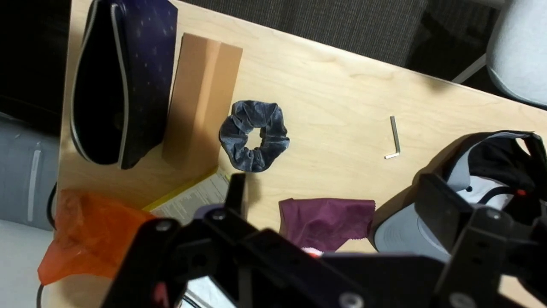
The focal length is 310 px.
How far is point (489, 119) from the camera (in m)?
0.44
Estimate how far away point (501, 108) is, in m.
0.43
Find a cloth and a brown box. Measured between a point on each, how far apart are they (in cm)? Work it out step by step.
Cloth: pixel (323, 221), depth ≈ 44.5 cm
Brown box: pixel (210, 58), depth ≈ 33.4 cm
Difference across the image ≈ 24.2 cm
Depth difference = 44.5 - 33.4 = 11.1 cm
Straight-line distance = √(difference across the image² + depth difference²) = √(24.2² + 11.1²) = 26.6 cm
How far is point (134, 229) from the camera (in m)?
0.40
